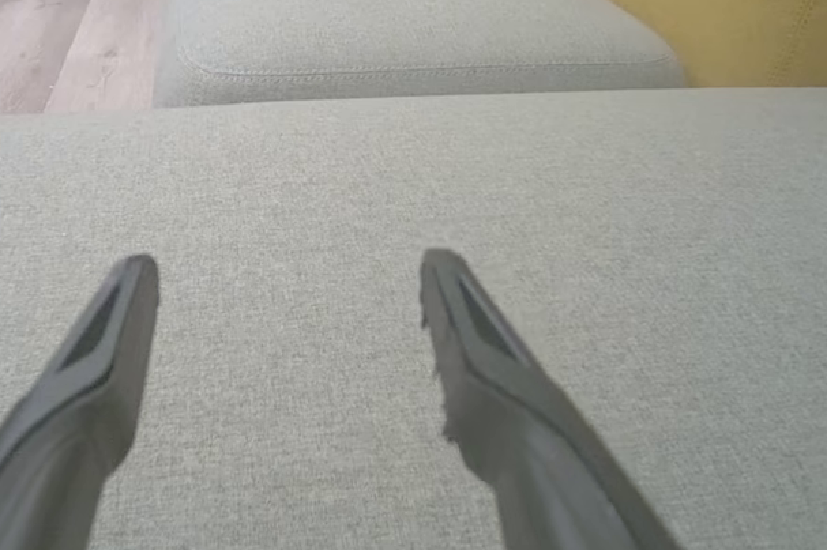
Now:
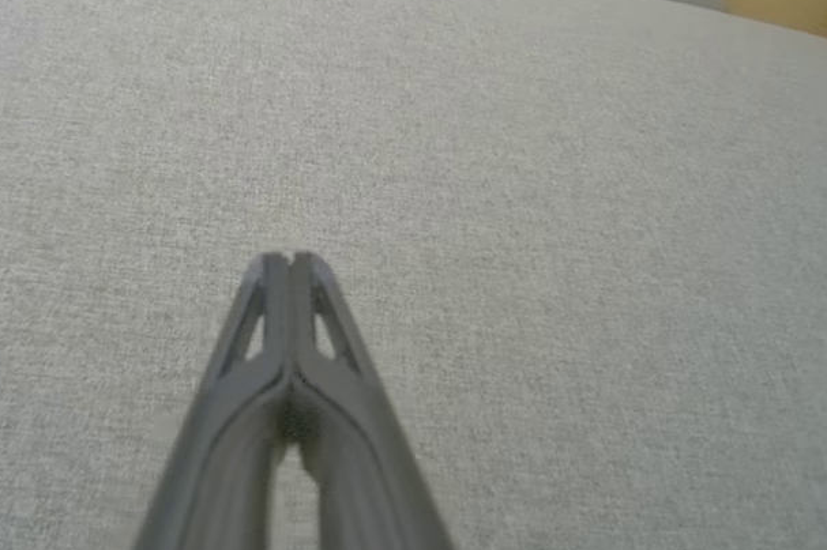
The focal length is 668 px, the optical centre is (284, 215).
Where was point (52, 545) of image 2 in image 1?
out of view
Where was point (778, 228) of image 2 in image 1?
[758, 316]
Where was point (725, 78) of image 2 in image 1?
[681, 167]
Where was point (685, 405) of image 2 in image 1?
[698, 530]
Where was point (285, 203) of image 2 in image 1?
[279, 405]
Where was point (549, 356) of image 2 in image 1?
hidden
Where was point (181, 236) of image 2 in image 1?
[188, 461]
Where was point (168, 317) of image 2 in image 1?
[185, 549]
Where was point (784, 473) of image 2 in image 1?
out of view
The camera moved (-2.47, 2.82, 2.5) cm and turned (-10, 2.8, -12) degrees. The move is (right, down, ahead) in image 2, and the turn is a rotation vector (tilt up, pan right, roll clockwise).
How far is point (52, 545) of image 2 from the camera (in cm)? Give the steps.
In image 1: out of view, so can't triangulate
Depth ~ 15.3 cm
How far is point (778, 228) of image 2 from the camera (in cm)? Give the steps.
In image 1: (758, 316)
Lens distortion: too large to triangulate
Depth ~ 27.5 cm
